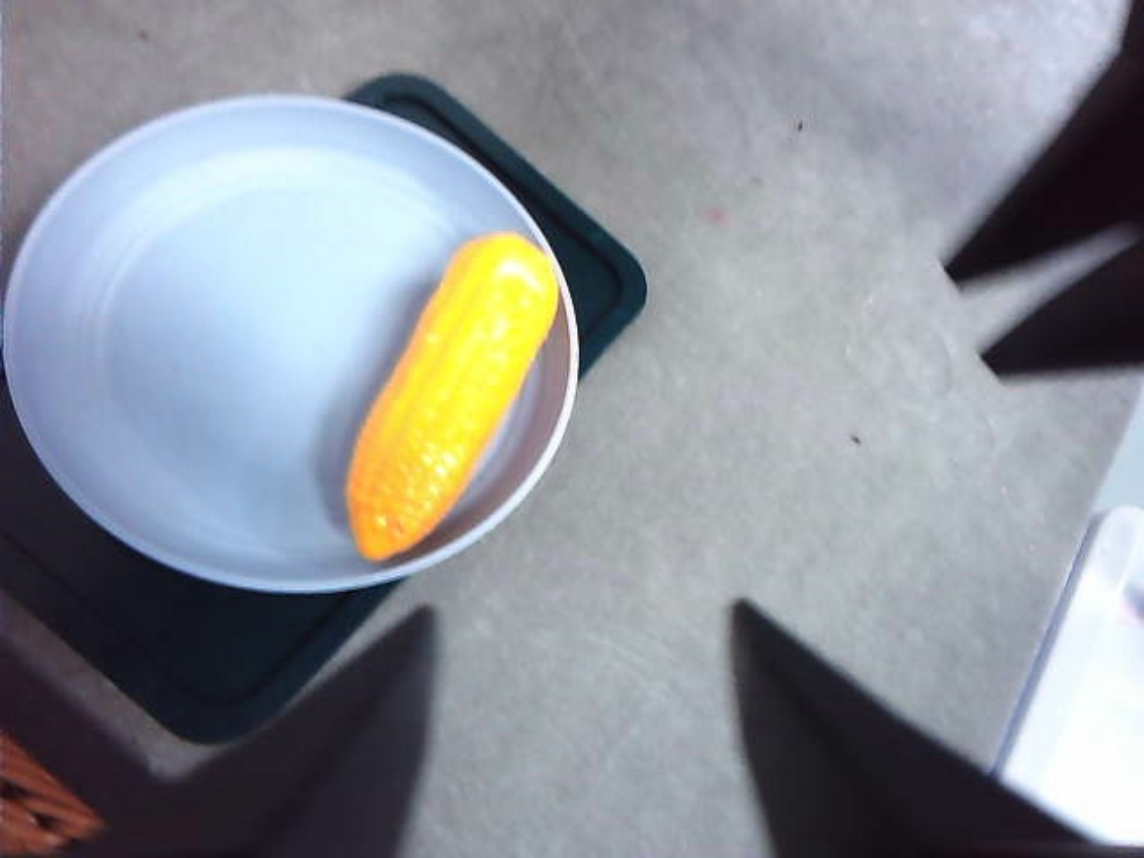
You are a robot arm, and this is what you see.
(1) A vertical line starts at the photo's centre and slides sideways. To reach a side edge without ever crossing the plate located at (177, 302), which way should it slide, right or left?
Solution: Right.
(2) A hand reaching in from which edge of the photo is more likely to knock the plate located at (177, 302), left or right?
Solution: Left.
